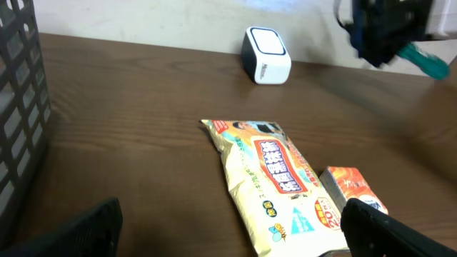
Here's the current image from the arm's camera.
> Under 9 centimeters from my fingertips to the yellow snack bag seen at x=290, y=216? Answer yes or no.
No
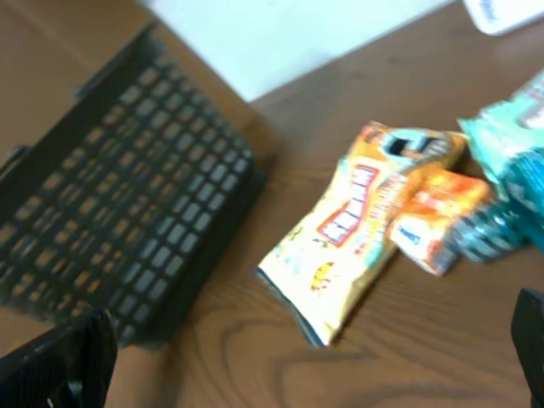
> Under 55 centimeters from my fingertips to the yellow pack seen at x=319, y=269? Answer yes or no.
Yes
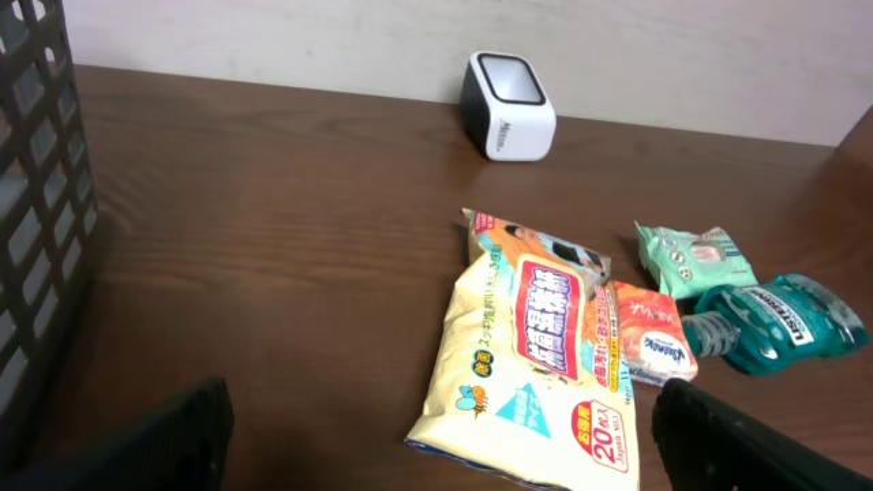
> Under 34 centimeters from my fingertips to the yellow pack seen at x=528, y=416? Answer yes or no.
Yes
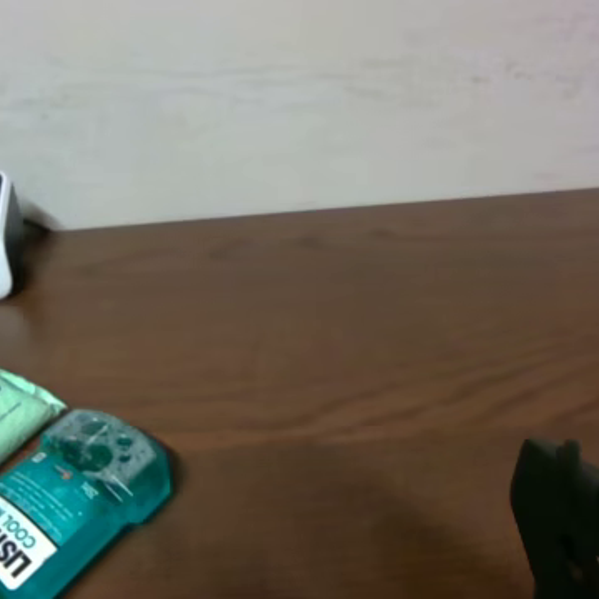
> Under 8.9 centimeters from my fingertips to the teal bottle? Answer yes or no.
No
